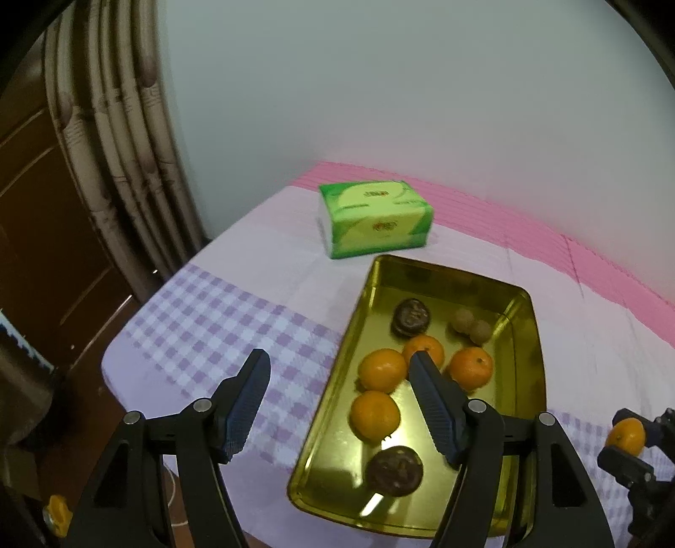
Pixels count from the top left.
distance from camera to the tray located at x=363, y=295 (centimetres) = 22.4
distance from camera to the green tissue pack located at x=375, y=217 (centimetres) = 29.3
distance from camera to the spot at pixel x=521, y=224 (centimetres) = 39.4
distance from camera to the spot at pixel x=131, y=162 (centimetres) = 61.7
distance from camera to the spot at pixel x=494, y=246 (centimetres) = 34.8
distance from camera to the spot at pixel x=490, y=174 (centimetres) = 40.6
